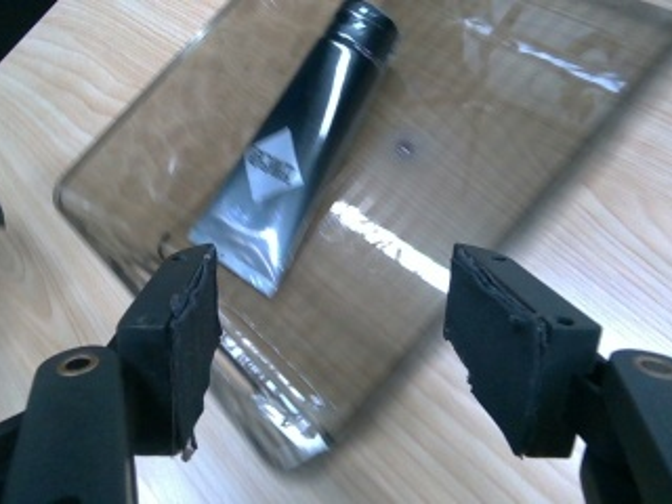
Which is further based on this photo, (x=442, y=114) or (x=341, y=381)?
(x=442, y=114)

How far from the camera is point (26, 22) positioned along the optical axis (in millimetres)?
1003

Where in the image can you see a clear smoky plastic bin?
(519,135)

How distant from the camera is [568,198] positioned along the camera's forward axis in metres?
0.212

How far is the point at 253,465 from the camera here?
205 millimetres

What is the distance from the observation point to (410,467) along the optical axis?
0.628 feet

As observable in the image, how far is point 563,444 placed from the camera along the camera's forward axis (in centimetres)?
7.7

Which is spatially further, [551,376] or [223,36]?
[223,36]

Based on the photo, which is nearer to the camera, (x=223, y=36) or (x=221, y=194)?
(x=221, y=194)

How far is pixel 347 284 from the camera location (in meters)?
0.222

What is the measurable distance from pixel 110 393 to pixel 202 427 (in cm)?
17.3

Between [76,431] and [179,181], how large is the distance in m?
0.230

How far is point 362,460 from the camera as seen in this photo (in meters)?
0.196

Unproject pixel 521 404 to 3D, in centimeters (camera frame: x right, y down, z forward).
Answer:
(3.0, 2.5, 7.8)

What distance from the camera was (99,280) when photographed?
255 mm

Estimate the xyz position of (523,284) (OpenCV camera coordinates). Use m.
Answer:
(0.033, 0.006, 0.085)

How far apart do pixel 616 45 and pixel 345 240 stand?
0.521 ft

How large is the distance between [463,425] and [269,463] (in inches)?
3.38
